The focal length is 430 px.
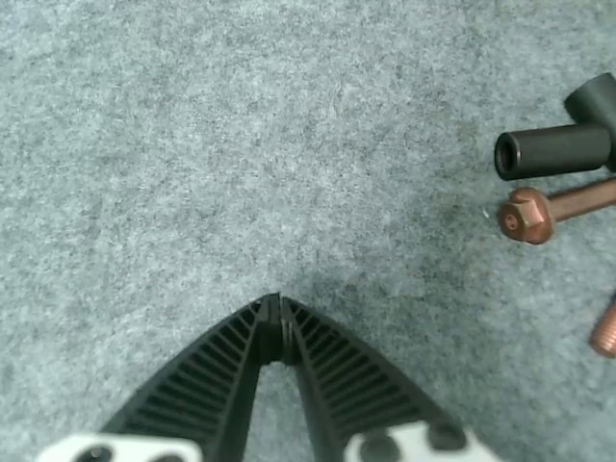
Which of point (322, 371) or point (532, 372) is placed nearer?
point (322, 371)

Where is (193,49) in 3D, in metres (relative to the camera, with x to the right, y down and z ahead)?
(-0.048, -0.078, 0.187)

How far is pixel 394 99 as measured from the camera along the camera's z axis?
0.180 meters

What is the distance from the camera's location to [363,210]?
167 mm

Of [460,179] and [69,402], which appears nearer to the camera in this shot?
[69,402]

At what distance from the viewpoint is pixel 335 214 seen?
0.166 meters

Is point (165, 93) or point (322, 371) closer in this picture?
point (322, 371)

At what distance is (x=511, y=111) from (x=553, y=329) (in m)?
0.087

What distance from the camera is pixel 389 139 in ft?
0.573

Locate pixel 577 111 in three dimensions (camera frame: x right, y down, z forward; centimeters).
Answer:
(10.5, -4.7, 17.0)

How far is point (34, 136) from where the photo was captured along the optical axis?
177 mm

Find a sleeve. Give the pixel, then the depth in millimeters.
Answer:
(553, 151), 155 millimeters

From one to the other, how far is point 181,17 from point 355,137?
9.5 cm

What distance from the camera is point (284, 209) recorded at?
6.57 inches

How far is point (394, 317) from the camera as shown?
0.509 ft

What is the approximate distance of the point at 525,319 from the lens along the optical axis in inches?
6.09

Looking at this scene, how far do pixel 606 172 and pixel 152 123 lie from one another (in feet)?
0.594

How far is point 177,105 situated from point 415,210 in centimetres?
10.5
